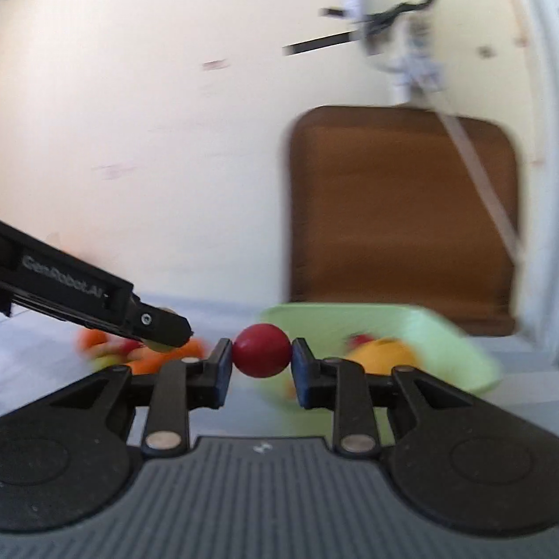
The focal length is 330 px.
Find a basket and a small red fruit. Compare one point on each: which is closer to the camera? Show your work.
Basket: pixel (471, 360), depth ≈ 20.4 cm
Small red fruit: pixel (261, 350), depth ≈ 12.3 cm
Compare the depths: 12.3 < 20.4
Closer: small red fruit
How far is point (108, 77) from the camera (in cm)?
49.9
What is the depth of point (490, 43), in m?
0.34
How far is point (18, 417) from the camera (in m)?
0.05
